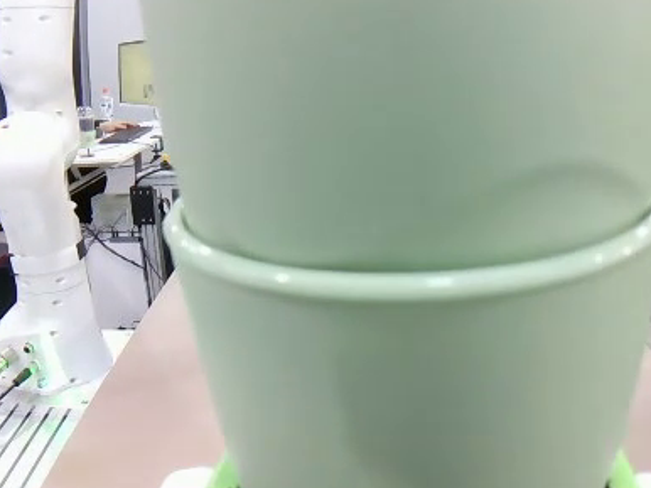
Comparing how far the spot at x=626, y=159 and the spot at x=174, y=466 are from the camera, the farther is the spot at x=174, y=466.
The spot at x=559, y=394 has a depth from the camera of 6.6 centimetres.
Between the spot at x=626, y=159 and the spot at x=86, y=480, the distance is 50.8 centimetres.
